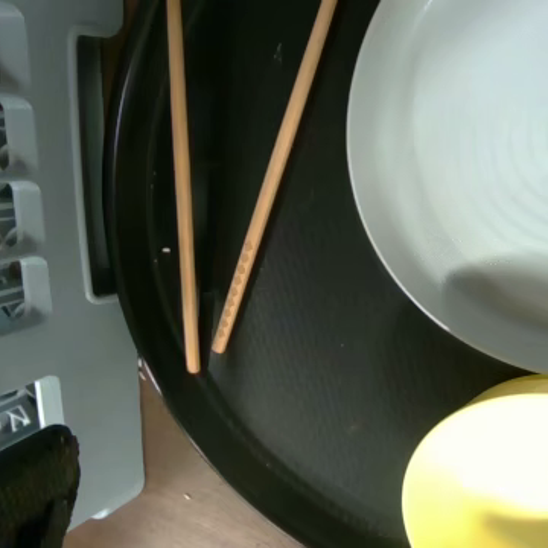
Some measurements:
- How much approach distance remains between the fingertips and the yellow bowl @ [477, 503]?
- The yellow bowl @ [477, 503] is 95 mm ahead.
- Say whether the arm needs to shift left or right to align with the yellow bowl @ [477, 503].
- Going by the photo, right.
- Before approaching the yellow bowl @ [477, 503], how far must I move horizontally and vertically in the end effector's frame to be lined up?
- Shift 77 mm to the right and 125 mm down.
